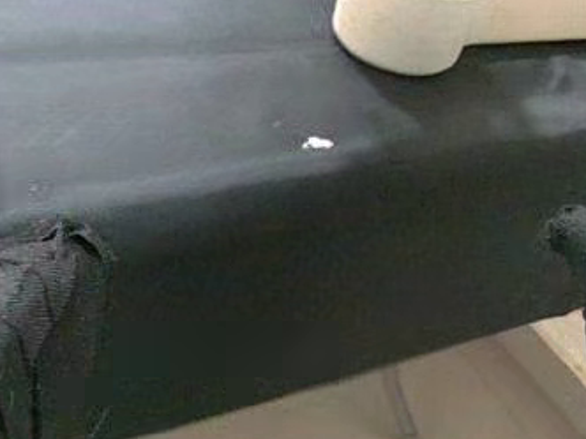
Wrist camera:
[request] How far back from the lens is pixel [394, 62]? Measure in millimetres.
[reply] 278
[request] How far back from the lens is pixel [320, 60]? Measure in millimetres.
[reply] 281
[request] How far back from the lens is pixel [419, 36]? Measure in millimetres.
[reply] 266
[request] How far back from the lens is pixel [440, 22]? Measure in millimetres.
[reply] 261
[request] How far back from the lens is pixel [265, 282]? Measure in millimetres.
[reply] 242
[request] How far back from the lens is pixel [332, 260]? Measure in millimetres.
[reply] 250
